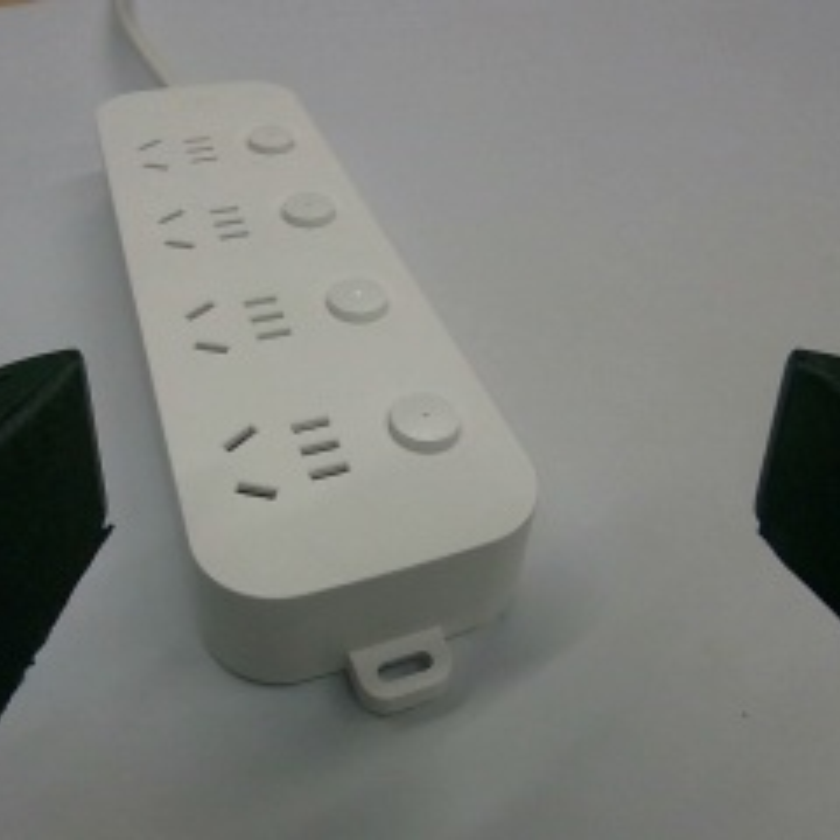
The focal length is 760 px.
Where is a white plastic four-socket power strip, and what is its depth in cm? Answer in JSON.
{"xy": [313, 351], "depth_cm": 17.5}
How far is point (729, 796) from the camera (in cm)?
14.0
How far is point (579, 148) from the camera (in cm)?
31.9
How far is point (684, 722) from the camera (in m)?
0.149
